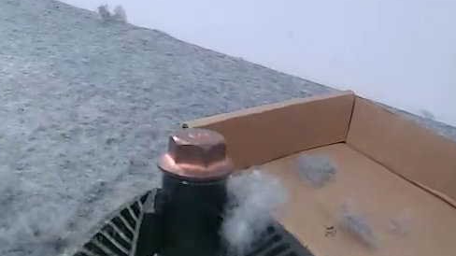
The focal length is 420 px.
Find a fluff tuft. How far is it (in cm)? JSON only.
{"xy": [250, 203], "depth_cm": 10.7}
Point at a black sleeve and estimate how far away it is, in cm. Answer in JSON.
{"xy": [189, 248], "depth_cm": 11.1}
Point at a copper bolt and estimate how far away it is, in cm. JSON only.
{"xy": [195, 152], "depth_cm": 10.6}
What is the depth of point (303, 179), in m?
0.263
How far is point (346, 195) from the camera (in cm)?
25.6
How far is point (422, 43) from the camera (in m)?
0.367
